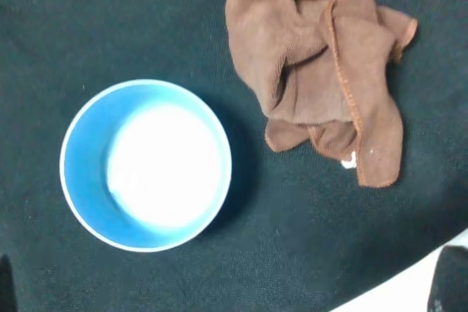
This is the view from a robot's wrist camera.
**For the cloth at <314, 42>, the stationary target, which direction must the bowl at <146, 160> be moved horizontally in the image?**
Right

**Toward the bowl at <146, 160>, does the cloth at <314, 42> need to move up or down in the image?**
Down

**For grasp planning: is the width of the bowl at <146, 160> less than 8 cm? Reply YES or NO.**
NO

